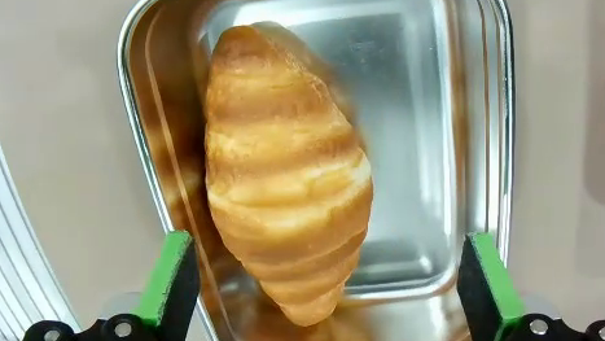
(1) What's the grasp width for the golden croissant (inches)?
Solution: 2.6
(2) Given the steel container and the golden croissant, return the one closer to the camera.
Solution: steel container
